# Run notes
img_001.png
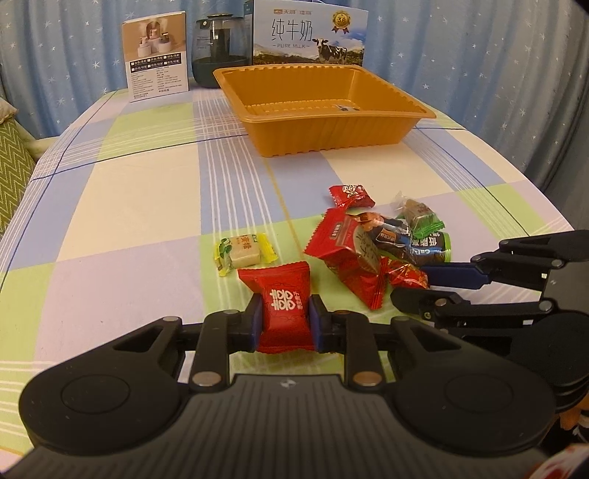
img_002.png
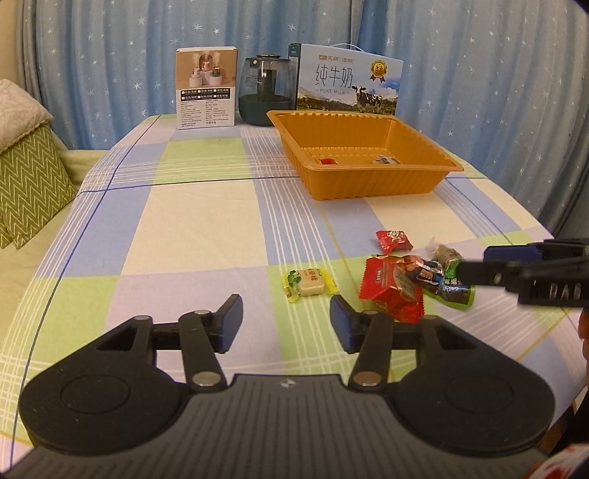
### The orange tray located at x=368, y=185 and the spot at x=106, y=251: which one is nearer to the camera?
the spot at x=106, y=251

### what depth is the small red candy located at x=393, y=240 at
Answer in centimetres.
28.5 centimeters

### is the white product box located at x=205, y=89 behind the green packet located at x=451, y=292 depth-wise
yes

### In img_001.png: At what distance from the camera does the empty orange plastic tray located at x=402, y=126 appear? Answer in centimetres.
33.0 centimeters

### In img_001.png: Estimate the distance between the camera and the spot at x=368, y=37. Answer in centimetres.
68.1 centimeters

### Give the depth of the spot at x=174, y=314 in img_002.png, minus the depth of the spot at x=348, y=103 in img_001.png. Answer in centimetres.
-24.8 centimeters

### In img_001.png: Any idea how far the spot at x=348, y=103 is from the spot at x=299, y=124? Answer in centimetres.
23.6 centimeters

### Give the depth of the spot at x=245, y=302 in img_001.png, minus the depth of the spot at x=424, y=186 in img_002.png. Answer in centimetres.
-20.8 centimeters

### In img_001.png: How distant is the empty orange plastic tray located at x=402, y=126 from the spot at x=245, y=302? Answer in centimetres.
30.4 centimeters

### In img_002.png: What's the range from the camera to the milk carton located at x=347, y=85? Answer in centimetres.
58.2 centimeters

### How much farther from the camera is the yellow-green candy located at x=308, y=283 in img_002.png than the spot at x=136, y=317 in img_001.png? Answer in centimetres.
6.8 centimeters

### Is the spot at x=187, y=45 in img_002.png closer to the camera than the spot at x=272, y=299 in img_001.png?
no

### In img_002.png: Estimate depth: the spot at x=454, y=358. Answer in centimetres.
6.0 centimeters

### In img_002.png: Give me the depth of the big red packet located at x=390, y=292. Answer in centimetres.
19.9 centimeters

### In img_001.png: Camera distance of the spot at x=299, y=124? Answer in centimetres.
27.7 centimeters

